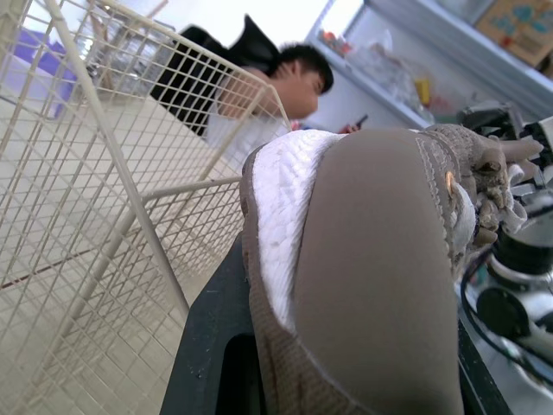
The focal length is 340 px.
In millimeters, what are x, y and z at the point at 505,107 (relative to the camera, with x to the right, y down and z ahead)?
(154, -67, 228)

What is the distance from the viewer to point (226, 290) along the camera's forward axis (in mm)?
65

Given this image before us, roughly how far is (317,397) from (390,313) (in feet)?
0.060

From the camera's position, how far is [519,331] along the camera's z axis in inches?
14.89

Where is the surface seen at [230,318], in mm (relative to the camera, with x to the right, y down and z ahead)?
(-9, 20, 61)

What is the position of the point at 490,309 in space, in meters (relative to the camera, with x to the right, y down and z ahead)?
(0.247, 0.119, 0.392)

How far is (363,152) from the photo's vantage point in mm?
65

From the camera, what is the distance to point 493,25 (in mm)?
1139

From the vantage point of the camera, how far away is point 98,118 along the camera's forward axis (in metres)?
0.115

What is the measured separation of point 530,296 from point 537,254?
5.6 cm

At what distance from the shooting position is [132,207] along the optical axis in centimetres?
11.3

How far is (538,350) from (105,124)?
47.4 cm

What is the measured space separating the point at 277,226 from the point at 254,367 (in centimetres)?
2.5

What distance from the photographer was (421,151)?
0.242 feet

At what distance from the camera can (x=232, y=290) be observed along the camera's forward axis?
6.5 cm

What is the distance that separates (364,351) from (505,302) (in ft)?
1.351

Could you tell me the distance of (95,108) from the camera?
0.115m
